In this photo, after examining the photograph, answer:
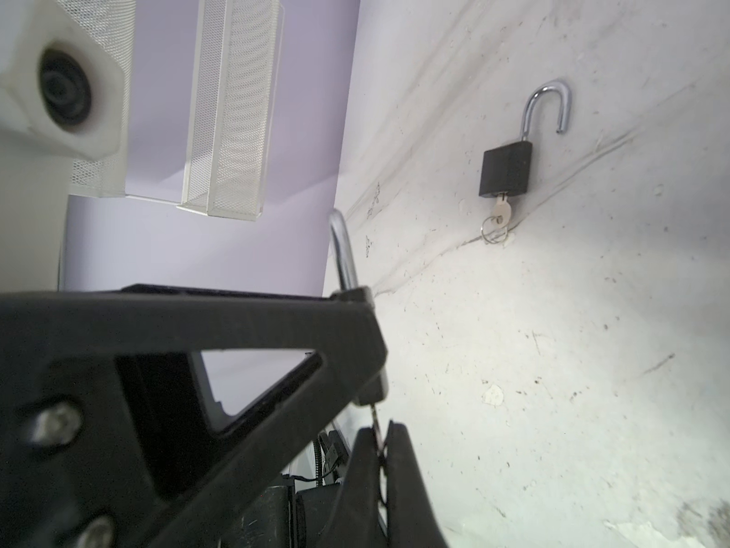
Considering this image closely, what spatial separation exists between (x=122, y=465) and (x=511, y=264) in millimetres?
192

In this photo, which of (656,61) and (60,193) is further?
(656,61)

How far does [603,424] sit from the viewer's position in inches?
5.34

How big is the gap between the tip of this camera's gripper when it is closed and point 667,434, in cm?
11.7

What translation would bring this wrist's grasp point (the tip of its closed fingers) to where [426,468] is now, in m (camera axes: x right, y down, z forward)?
(0.047, 0.099, 0.156)

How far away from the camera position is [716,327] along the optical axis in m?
0.105

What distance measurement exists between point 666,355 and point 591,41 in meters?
0.148

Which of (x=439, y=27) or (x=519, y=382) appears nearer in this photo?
(x=519, y=382)

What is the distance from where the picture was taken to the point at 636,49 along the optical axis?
132mm

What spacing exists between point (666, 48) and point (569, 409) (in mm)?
158

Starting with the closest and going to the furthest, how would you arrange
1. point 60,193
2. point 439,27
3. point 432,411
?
point 60,193 → point 432,411 → point 439,27

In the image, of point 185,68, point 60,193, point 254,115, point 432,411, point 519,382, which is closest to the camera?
point 60,193

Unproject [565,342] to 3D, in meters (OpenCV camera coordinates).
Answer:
(0.103, 0.033, 0.154)

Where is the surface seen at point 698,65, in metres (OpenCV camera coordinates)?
(0.132, -0.077, 0.113)

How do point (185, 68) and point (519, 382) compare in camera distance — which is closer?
point (519, 382)

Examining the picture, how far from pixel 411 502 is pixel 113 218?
578 mm

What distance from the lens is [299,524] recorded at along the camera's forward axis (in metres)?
0.299

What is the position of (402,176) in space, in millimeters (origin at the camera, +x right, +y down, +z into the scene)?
(41, -98, 326)

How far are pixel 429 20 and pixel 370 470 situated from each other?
0.365 m

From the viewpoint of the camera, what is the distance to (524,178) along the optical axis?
17.8 centimetres

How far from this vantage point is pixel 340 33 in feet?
1.771

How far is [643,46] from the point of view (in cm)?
13.0

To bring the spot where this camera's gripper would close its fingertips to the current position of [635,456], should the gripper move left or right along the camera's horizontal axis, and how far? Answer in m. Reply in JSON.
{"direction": "right", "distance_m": 0.109}

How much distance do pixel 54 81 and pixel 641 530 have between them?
24.4 centimetres

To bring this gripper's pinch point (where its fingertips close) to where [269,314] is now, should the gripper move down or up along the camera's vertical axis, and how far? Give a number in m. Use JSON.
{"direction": "up", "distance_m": 0.040}

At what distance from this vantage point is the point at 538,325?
16.9cm

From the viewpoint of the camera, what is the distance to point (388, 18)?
0.390 m
